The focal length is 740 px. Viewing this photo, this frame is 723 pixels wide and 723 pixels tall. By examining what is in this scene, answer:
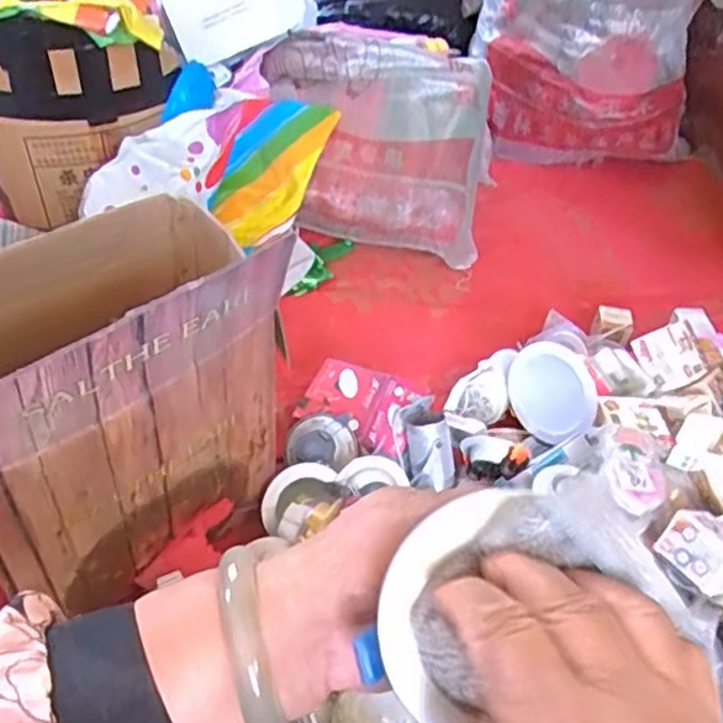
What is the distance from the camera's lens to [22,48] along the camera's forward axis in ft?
3.330

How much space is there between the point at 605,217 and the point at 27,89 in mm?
1155

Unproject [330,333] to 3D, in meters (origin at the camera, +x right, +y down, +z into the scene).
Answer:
(-0.052, -0.046, 1.208)

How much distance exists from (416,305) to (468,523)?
3.393 feet

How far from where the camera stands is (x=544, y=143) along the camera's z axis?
62.16 inches

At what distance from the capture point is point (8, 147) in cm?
115.2

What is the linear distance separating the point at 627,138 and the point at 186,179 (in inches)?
37.15

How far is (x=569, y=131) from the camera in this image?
153.7 cm

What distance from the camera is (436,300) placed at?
1.294 meters

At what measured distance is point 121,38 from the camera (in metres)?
1.040

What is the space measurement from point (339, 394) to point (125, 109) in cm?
58.1

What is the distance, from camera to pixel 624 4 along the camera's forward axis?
132.9 centimetres

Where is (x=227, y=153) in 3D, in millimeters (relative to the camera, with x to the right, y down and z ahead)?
(-225, -350, 1239)

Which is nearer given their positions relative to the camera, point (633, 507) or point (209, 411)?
point (209, 411)

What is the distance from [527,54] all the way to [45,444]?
123.8 cm

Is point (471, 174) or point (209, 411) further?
point (471, 174)

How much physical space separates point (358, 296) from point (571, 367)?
43.6cm

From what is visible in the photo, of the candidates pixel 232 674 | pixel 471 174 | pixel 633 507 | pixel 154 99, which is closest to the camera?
pixel 232 674

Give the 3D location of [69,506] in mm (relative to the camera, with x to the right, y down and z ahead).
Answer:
(-249, 124, 630)

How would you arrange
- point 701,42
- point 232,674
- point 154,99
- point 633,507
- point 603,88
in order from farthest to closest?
point 701,42 > point 603,88 > point 154,99 > point 633,507 > point 232,674

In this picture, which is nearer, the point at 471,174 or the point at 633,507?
the point at 633,507

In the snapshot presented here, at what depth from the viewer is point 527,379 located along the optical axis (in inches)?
39.36

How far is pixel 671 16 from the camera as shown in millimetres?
1368
